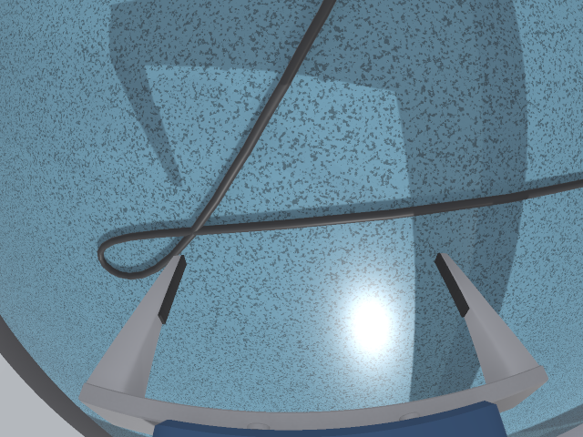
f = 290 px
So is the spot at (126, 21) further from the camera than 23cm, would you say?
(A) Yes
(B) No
(B)
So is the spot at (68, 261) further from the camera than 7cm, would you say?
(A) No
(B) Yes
(B)
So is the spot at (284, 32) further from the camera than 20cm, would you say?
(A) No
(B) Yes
(A)
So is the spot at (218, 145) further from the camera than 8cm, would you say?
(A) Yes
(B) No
(A)
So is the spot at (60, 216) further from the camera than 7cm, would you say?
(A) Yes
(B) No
(A)
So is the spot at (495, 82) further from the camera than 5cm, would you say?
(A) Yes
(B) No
(A)
